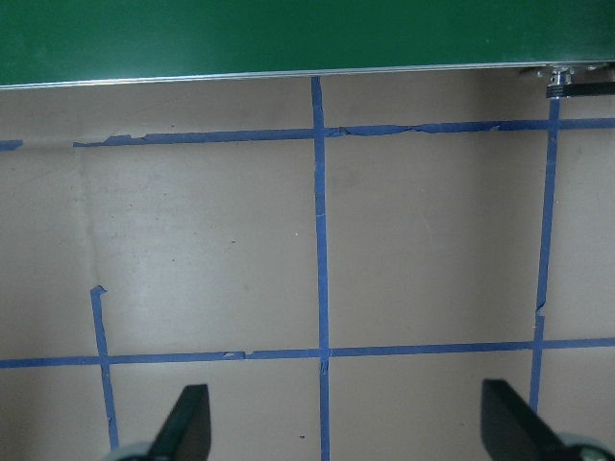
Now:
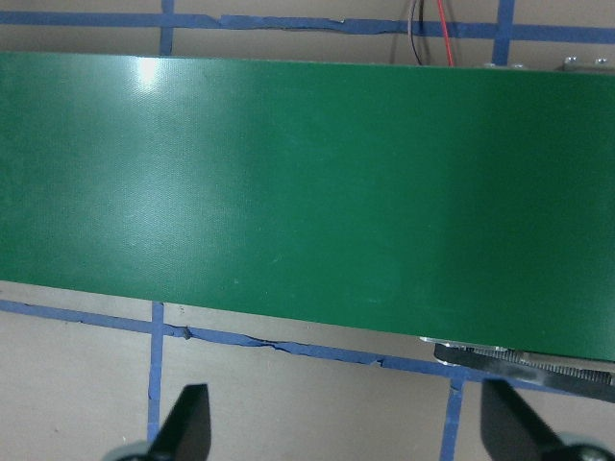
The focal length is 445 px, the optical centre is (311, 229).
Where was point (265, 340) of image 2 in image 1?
[409, 125]
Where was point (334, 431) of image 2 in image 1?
[466, 190]
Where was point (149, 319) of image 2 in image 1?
[311, 126]
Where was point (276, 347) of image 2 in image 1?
[417, 129]
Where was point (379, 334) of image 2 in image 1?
[495, 105]
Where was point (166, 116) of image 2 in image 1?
out of view
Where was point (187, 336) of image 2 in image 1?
[345, 134]
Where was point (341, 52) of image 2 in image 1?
out of view
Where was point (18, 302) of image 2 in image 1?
[191, 132]
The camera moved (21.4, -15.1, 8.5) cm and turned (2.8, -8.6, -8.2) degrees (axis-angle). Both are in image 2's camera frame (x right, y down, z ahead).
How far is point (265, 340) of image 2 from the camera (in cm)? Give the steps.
In image 1: (409, 125)
Lens distortion: small
Corrected for the turn = (409, 125) rotated by (-2.8, 8.6, 8.2) degrees = (494, 164)
Parallax in x = 494 - 265 = 229 px
Pixels from centre = 494 - 311 = 183 px
Depth = (focal length * move right - pixels from centre * move ahead) / parallax = (445 * 21.4 - 183 * 8.5) / 229 = (9523 - 1555.5) / 229 = 7967.5 / 229 = 34.8 cm
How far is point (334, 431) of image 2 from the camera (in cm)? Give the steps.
In image 1: (466, 190)
Lens distortion: small
Corrected for the turn = (466, 190) rotated by (-2.8, 8.6, 8.2) degrees = (548, 239)
Parallax in x = 548 - 334 = 214 px
Pixels from centre = 548 - 311 = 237 px
Depth = (focal length * move right - pixels from centre * move ahead) / parallax = (445 * 21.4 - 237 * 8.5) / 214 = (9523 - 2014.5) / 214 = 7508.5 / 214 = 35.1 cm
